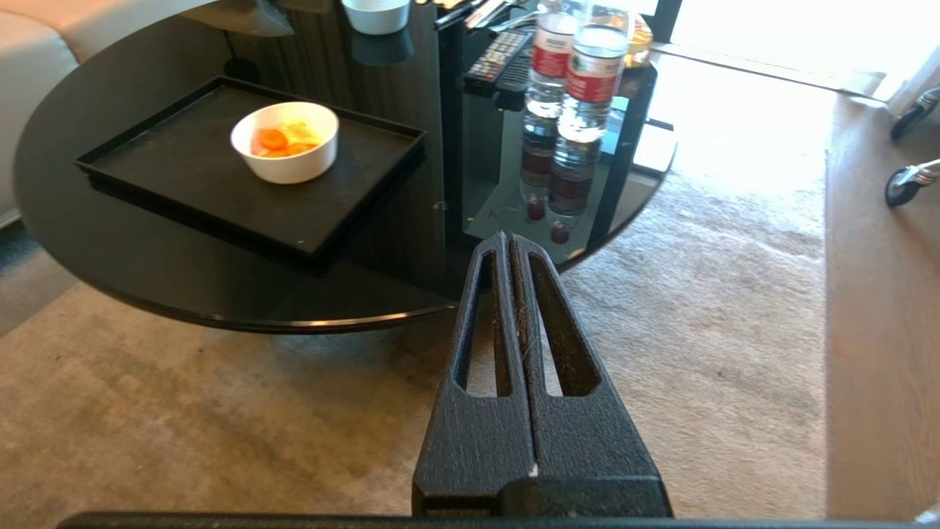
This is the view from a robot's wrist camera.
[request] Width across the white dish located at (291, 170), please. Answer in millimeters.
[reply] Best guess: 120 millimeters.
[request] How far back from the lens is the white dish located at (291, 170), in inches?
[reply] Depth: 20.9 inches.
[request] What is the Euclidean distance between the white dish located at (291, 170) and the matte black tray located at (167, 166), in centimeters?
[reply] Approximately 17.7 centimeters.
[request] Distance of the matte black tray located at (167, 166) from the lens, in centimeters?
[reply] I'd say 57.4 centimeters.
